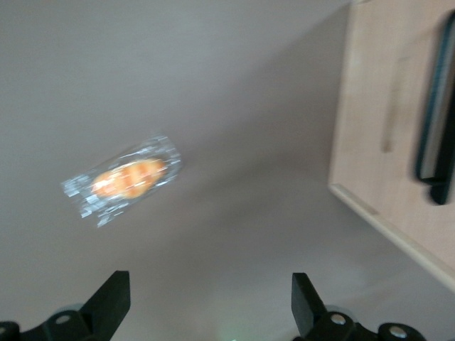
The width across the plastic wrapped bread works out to 9 cm.
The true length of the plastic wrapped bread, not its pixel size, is 22 cm.
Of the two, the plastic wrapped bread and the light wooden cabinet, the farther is the plastic wrapped bread.
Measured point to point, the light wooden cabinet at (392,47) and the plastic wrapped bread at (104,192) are 51 cm apart.
